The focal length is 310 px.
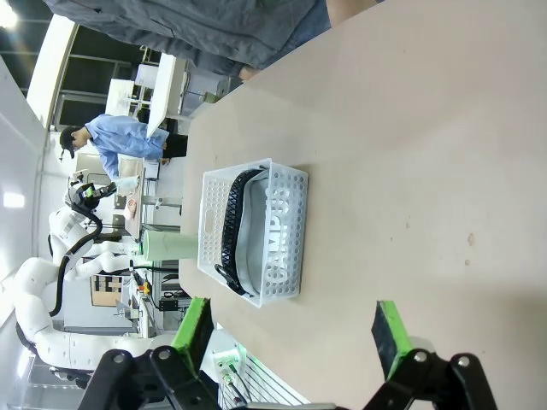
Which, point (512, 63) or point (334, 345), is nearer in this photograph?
point (512, 63)

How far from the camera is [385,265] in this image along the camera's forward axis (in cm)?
33.7

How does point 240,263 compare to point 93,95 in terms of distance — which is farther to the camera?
point 93,95

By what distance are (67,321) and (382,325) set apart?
18.463ft

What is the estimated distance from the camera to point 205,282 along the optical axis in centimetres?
82.2

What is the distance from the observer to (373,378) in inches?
12.94

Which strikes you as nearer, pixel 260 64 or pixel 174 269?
pixel 260 64

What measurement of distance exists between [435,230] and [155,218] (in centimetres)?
308.4

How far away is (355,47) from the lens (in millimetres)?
390

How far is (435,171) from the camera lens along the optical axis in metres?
0.29

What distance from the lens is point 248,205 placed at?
17.99 inches

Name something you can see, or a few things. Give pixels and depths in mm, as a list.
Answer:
- basket (296, 192): 459 mm
- pouch (255, 236): 460 mm

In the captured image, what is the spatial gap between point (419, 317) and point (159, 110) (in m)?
1.64

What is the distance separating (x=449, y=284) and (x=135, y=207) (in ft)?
7.49

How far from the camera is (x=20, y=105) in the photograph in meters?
2.67

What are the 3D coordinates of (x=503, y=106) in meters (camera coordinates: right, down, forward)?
(0.213, -0.097, 0.219)

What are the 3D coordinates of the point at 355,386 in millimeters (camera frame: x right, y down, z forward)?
(107, 230, 351)

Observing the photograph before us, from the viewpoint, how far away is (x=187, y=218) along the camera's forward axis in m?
1.00
